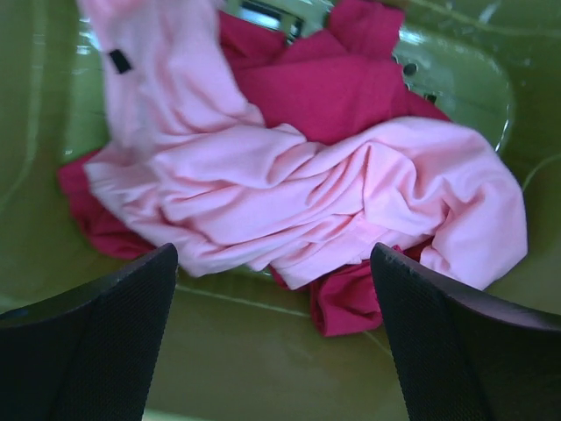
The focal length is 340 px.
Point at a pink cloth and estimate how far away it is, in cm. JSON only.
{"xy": [194, 173], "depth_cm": 20.2}
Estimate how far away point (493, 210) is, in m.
0.241
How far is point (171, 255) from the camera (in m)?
0.141
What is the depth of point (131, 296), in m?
0.102
